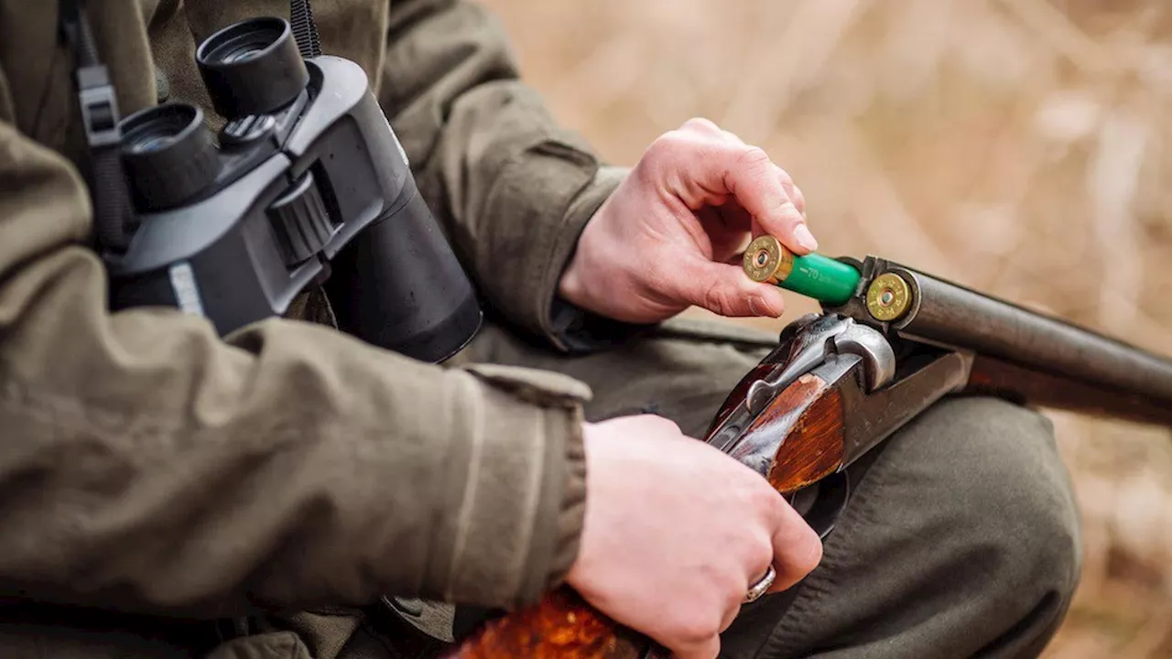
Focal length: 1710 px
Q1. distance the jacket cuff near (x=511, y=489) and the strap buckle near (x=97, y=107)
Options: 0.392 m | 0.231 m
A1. 0.231 m

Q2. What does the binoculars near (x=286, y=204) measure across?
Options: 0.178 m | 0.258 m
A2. 0.178 m

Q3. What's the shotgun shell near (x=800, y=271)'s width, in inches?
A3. 0.8 in.

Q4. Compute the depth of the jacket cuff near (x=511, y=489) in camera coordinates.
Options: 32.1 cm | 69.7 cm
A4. 69.7 cm

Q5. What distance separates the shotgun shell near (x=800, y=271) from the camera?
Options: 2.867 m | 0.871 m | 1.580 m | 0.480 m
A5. 0.871 m

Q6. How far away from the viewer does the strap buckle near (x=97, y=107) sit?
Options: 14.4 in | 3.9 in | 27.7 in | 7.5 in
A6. 27.7 in

